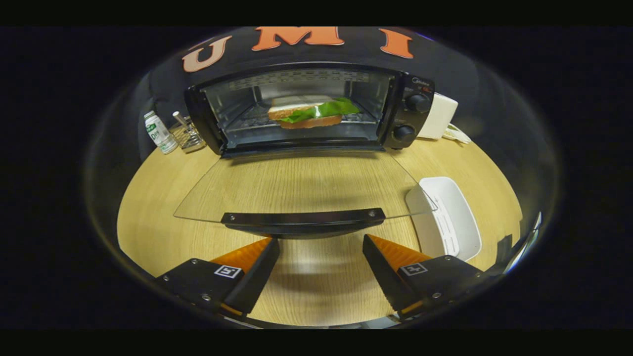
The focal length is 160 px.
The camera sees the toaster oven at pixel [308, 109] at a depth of 20 centimeters.
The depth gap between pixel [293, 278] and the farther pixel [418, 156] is 13 centimeters.
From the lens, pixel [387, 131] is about 23 centimeters away.
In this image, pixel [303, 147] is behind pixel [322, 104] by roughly 6 centimeters.
